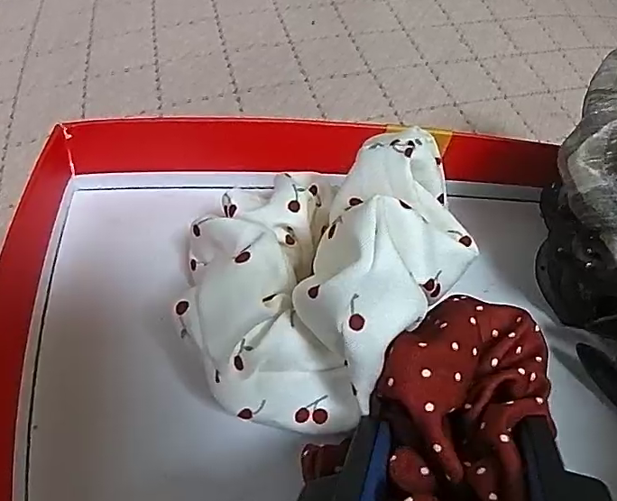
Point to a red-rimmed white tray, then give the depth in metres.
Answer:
(8,318), 0.136 metres

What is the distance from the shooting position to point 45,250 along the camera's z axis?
0.16 metres

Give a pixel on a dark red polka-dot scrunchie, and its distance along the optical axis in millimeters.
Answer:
(460, 409), 108 millimeters

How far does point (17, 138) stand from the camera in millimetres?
210

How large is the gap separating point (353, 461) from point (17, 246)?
0.366 feet

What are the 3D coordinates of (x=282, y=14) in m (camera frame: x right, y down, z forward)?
(-0.020, -0.131, 0.294)

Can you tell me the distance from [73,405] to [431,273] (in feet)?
0.33

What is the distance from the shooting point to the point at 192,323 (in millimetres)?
125

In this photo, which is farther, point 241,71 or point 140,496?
point 241,71

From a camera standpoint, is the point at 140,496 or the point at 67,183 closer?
the point at 140,496

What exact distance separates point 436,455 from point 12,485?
10.6 cm

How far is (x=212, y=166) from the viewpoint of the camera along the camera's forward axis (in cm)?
19.2

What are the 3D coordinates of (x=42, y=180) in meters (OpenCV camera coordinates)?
(-0.086, -0.023, 0.162)

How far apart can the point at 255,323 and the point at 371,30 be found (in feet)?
0.74

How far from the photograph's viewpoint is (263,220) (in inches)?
5.64

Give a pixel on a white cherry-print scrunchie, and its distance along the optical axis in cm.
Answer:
(299, 299), 12.1 cm

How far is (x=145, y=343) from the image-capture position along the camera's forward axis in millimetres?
152

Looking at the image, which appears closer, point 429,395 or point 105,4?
point 429,395

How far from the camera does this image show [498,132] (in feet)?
0.83

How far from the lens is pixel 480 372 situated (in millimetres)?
115
